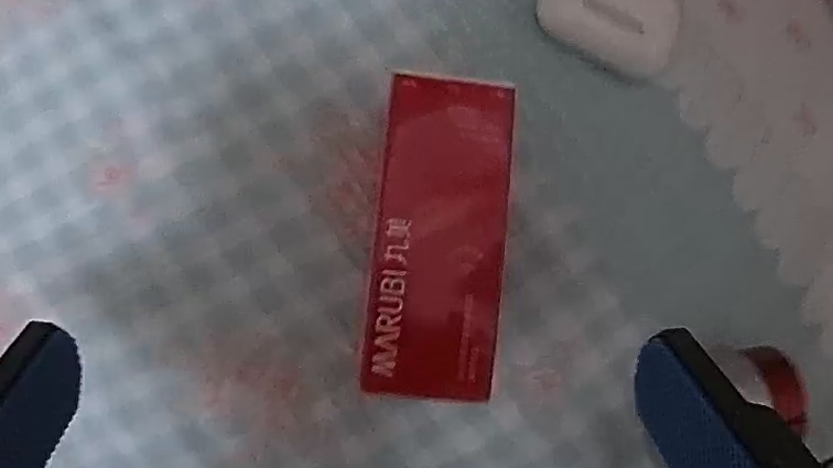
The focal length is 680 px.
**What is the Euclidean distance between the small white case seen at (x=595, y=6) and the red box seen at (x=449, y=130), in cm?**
8.7 cm

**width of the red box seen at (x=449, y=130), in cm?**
4.0 cm

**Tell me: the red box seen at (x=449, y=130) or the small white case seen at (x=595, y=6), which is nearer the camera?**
the red box

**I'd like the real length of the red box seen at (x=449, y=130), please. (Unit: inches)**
3.9 in

